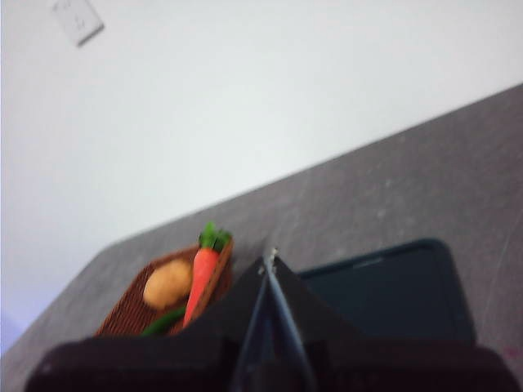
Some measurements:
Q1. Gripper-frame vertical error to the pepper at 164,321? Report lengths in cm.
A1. down: 28.2

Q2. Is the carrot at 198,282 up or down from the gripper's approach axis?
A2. down

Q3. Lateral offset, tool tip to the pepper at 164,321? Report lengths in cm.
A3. left: 14.6

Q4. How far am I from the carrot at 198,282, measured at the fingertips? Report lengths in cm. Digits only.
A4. 40.7

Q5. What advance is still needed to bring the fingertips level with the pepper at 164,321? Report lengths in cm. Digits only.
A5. 31.6

